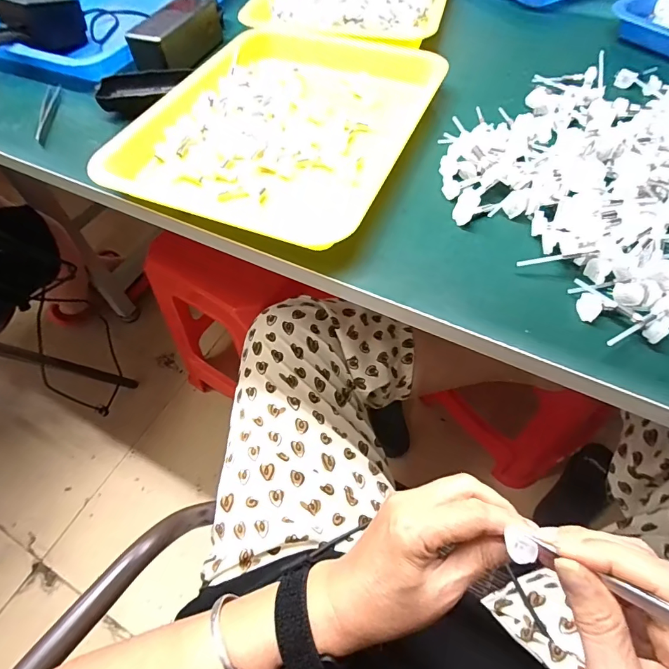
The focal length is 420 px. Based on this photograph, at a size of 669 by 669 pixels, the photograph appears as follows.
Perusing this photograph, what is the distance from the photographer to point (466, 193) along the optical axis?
1.209 feet

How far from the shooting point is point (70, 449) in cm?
103.9

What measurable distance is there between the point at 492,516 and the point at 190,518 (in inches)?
11.76

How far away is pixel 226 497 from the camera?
0.441 meters

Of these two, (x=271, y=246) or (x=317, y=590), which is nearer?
(x=317, y=590)

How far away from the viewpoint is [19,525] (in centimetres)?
95.7

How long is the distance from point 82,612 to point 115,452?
0.793 m

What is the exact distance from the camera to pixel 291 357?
1.625 ft

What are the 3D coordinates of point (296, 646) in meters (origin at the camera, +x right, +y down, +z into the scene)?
(-0.023, 0.186, 0.247)

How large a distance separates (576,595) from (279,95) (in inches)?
19.89

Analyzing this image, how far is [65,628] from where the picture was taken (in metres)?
0.308

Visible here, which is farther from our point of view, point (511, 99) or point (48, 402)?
point (48, 402)

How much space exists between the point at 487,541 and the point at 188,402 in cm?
96.0

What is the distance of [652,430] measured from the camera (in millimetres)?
491

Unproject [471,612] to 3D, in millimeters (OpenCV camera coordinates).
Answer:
(122, 247, 370)

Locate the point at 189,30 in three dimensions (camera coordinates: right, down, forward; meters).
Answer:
(-0.179, -0.375, 0.513)

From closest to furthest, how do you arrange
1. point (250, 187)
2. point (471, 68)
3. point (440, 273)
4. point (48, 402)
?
1. point (440, 273)
2. point (250, 187)
3. point (471, 68)
4. point (48, 402)

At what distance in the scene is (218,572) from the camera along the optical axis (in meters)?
0.405

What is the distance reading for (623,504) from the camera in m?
0.527

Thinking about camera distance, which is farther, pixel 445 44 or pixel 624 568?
pixel 445 44

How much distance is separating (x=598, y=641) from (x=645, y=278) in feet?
0.784

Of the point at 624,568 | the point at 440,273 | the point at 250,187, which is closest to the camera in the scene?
the point at 624,568

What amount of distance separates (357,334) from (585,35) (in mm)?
488
